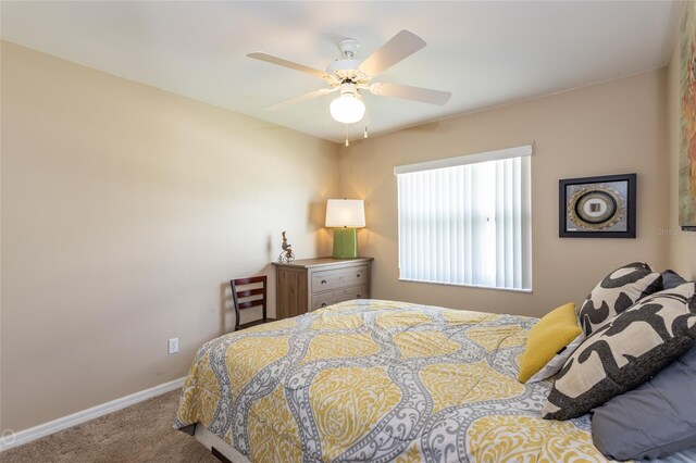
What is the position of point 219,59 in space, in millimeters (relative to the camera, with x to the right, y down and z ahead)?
(-855, -1143, 2342)

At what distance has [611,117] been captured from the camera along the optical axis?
8.95 feet

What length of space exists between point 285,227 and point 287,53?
1971 mm

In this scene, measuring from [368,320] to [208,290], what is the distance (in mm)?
1648

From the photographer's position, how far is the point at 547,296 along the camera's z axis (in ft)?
10.1

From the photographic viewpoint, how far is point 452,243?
365 centimetres

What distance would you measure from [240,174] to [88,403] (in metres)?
2.15

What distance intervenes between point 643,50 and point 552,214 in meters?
1.29

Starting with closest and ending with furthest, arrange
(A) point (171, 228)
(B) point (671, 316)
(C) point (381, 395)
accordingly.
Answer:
(B) point (671, 316) → (C) point (381, 395) → (A) point (171, 228)

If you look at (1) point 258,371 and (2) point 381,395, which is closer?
(2) point 381,395

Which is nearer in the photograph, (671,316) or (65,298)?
(671,316)

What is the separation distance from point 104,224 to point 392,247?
2.75 metres

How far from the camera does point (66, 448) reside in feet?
7.04

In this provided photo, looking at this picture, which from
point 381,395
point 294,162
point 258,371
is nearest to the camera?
point 381,395

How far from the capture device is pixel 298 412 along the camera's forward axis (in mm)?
1380

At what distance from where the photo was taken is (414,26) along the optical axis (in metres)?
1.99

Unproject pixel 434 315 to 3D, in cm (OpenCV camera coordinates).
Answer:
(59, 57, 240)

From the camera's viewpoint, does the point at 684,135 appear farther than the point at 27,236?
No

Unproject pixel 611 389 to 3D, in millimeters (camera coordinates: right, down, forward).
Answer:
(777, 466, 1041)

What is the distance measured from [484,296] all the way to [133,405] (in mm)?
3118

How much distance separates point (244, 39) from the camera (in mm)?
2107

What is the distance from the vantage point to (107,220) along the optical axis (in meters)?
2.57

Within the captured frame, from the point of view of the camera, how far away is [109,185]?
258 centimetres
